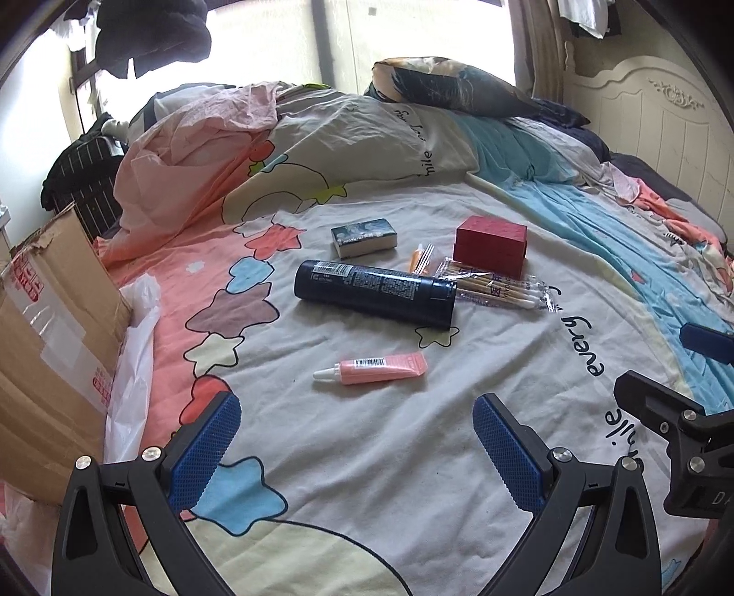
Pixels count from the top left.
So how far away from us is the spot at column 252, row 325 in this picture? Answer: 236 mm.
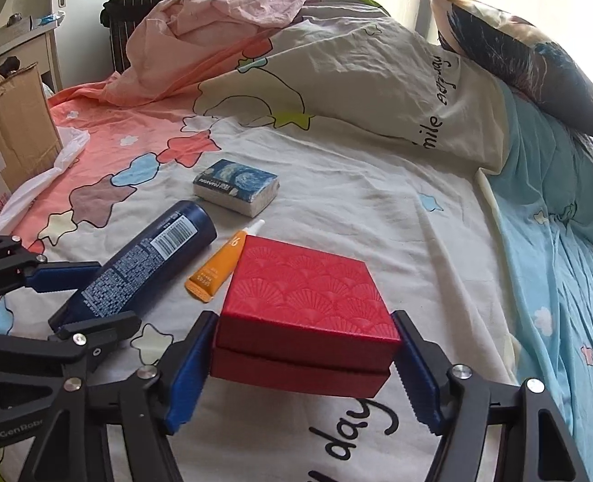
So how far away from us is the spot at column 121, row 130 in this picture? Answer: 340 mm.
